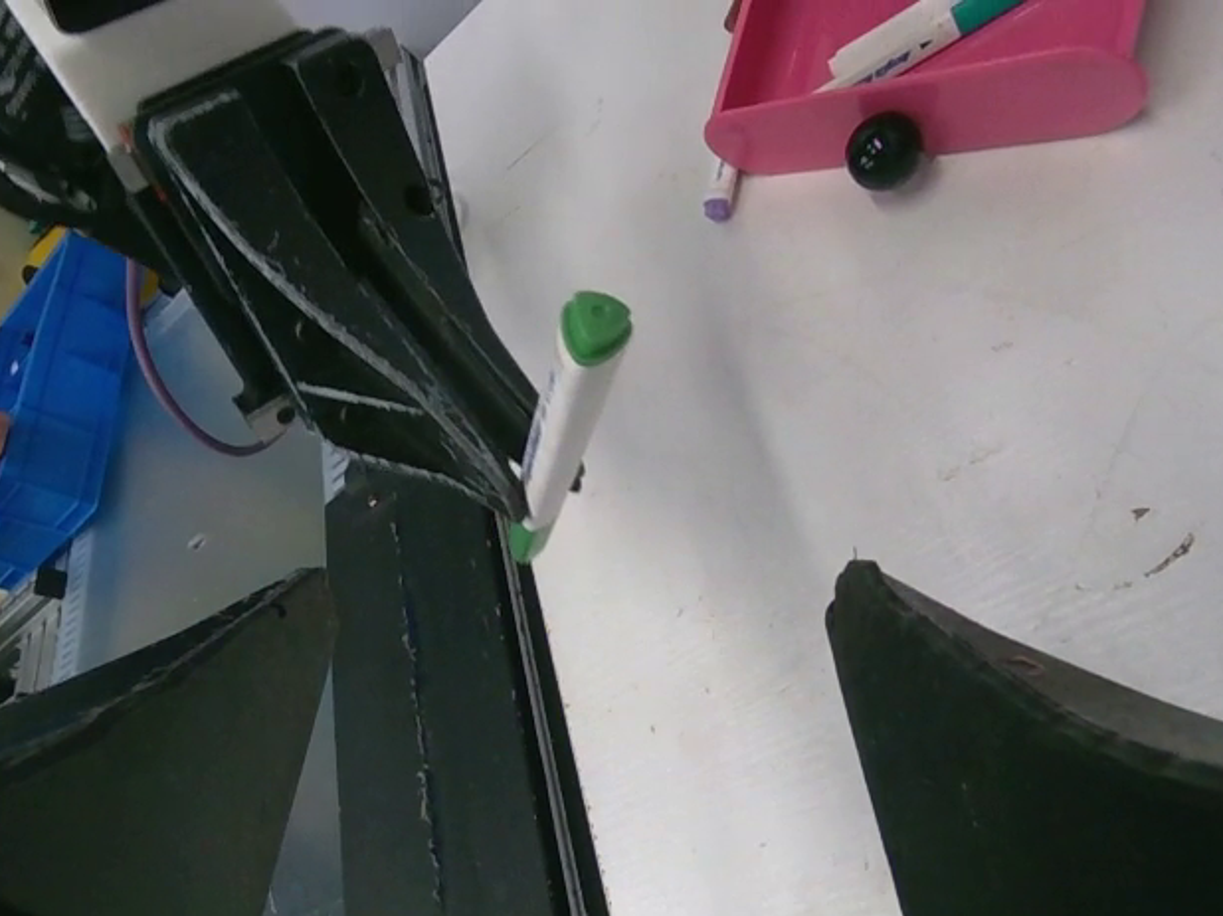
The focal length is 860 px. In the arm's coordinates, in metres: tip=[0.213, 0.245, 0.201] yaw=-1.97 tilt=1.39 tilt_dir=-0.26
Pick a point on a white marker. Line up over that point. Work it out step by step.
White marker: at (596, 327)
Spot straight below the gripper: (936, 736)
Gap right in the picture ≈ 0.017 m (as if seen from straight overhead; perspective puts the point's pixel left of the landing spot)
Gap up in the picture ≈ 0.037 m
Picture right, in the arm's axes = (cos(yaw), sin(yaw)) = (cos(-1.97), sin(-1.97)) = (-0.389, -0.921)
Picture up, in the arm's axes = (-sin(yaw), cos(yaw)) = (0.921, -0.389)
Move = gap right * picture right + gap up * picture up = 0.017 * (-0.389, -0.921) + 0.037 * (0.921, -0.389) = (0.027, -0.030) m
New position = tip + move = (0.213, 0.245) + (0.027, -0.030) = (0.240, 0.215) m
Distance to move = sqrt(0.027^2 + (-0.030)^2) = 0.040 m
Lined up before moving (within 0.02 m)? 0.040 >= 0.02, so no
